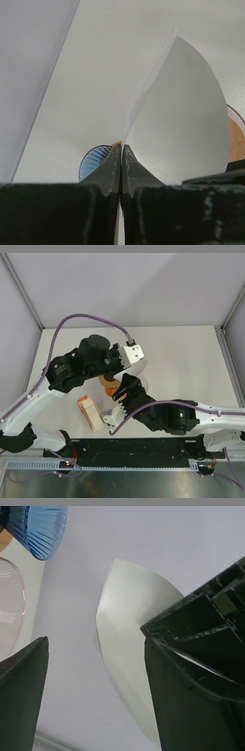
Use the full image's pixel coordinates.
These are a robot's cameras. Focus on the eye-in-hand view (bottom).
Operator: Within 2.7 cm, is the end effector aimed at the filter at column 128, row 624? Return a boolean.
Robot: false
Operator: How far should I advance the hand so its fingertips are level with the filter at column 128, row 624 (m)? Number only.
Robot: 0.027
